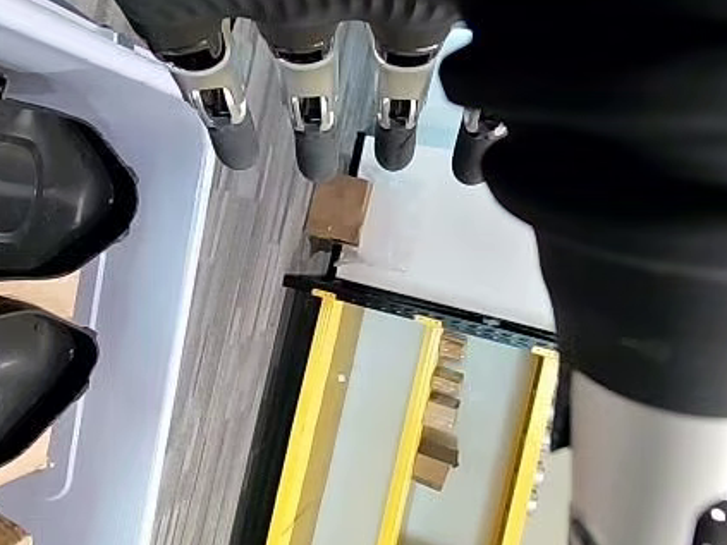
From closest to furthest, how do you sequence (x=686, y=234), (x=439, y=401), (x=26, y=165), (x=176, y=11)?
(x=686, y=234) < (x=176, y=11) < (x=26, y=165) < (x=439, y=401)

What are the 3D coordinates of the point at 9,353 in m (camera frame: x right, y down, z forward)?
(-0.214, 0.049, 0.319)

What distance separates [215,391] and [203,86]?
117.1 centimetres

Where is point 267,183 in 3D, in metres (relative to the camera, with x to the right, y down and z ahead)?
(-0.225, -0.208, 1.251)

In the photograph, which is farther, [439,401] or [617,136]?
[439,401]

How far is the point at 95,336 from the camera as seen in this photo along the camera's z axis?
37.9cm

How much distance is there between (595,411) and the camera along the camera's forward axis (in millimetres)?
64

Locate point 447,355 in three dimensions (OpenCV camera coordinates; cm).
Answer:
(24.0, 23.7, 154.2)

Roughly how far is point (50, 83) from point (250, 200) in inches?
33.37

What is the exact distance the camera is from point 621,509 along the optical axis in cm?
6.4

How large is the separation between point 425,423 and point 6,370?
131.3cm

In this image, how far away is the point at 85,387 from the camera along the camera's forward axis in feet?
1.220

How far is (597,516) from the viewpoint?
6.6 centimetres

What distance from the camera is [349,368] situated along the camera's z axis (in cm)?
162.0

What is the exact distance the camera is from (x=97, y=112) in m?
0.365

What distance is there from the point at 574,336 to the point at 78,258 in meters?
0.358

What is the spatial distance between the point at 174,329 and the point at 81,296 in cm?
7.1

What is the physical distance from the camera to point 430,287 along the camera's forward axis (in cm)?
159.8

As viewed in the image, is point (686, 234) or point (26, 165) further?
point (26, 165)

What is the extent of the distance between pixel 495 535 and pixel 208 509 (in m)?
0.797

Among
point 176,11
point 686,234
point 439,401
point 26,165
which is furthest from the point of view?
point 439,401

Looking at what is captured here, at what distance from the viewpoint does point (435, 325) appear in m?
1.472

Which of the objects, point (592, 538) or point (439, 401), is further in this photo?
point (439, 401)
